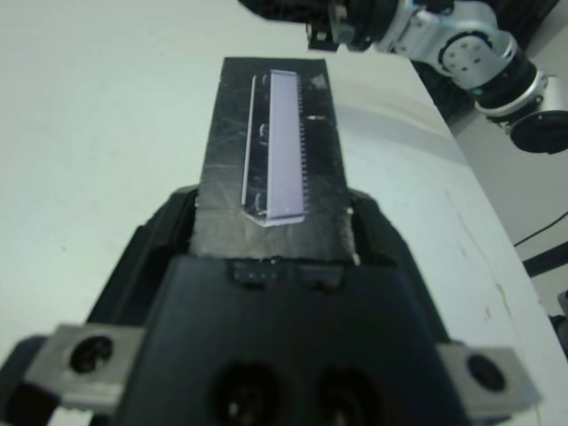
What distance is the point at (72, 238) from the camera at?
=> roughly 14.6 centimeters
Which is nearer to us in this shot, the point at (508, 179) or the point at (420, 230)?
=> the point at (420, 230)
The point at (46, 218) further away than the point at (179, 164)?
=> no
What depth would a depth sensor at the camera report for the point at (230, 100)?
=> roughly 11.9 centimeters
Tell me how far into the scene the point at (29, 106) sits, measured from the camera.
=> roughly 19.6 centimeters
What's the spatial distance between the point at (72, 238) and the point at (230, 100)?
=> roughly 11.7 centimeters
